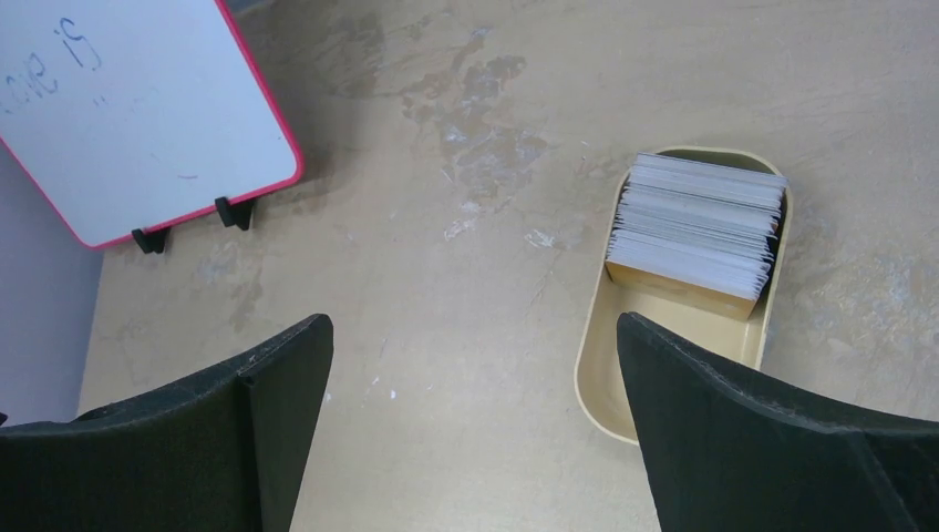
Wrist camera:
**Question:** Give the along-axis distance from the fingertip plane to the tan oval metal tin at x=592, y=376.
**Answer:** Around 6.7 cm forward.

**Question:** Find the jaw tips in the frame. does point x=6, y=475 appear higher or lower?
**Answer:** In the frame, point x=6, y=475 appears lower than the jaw tips.

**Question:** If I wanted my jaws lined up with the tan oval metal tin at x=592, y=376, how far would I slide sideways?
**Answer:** Maybe 7.9 cm right.

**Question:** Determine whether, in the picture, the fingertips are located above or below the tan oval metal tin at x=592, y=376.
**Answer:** In the picture, the fingertips are above the tan oval metal tin at x=592, y=376.

